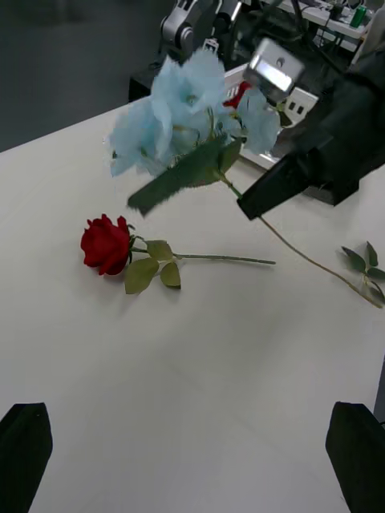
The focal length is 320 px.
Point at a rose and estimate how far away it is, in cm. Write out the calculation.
Pixel: (105, 242)
Edge pixels: (103, 274), (110, 220)
Span in pixels = sqrt((110 - 103)**2 + (274 - 220)**2) = 54 px
Actual span ~ 7.8 cm
Depth = focal length * actual span / span in pixels = 320 * 7.8 / 54 = 46.2 cm
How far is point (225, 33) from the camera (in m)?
1.794
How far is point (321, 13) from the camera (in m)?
2.313
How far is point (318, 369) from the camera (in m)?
0.437
